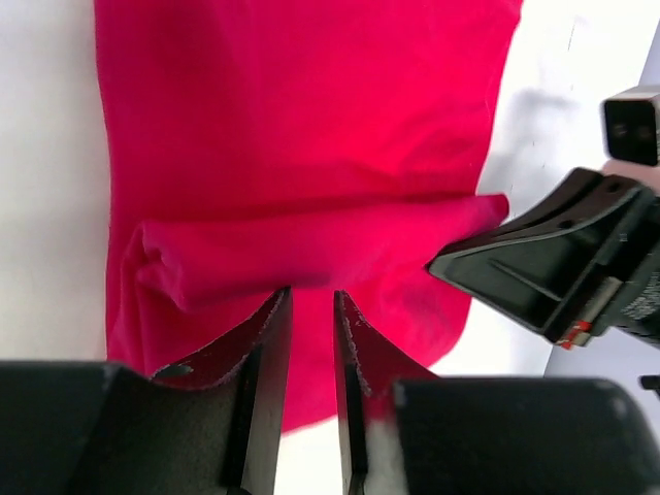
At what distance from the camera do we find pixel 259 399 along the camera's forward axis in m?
0.08

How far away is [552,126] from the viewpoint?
372 millimetres

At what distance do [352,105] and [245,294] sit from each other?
110 millimetres

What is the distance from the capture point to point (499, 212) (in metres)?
0.28

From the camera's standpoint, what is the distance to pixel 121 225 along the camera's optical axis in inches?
5.64

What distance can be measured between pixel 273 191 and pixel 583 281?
0.607 ft

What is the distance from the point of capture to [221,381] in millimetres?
65

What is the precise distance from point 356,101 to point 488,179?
17.1 centimetres

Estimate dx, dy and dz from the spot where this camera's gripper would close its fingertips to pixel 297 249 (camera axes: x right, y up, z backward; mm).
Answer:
(-7, 18, -19)

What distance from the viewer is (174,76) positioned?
5.57 inches

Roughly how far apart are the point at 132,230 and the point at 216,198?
35 mm

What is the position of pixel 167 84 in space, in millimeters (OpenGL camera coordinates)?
(-57, 59, -141)

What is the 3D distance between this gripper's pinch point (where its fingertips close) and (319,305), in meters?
0.06

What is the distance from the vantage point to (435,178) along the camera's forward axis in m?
0.26

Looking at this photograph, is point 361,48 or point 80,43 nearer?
point 80,43

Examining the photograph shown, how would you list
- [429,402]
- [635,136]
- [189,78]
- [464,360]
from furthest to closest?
1. [464,360]
2. [635,136]
3. [189,78]
4. [429,402]

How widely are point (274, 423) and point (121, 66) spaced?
0.12 meters

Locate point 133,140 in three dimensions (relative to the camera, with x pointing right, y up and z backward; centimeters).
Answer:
(-6.8, 3.8, -13.9)

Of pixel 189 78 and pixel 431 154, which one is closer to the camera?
pixel 189 78

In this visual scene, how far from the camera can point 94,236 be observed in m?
0.15

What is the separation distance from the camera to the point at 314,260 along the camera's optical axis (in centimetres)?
17.4

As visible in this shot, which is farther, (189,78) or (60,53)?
(189,78)

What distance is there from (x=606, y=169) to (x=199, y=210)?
0.847ft

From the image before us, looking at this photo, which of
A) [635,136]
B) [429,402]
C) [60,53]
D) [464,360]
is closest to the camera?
[429,402]

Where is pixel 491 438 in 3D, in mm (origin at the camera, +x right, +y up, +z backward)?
(12, -14, -30)

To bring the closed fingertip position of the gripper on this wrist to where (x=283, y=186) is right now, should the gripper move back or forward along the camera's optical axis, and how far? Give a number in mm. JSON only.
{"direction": "forward", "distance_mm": 39}

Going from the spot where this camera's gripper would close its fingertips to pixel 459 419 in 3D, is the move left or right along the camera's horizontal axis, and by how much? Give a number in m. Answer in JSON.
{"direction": "right", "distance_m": 0.016}
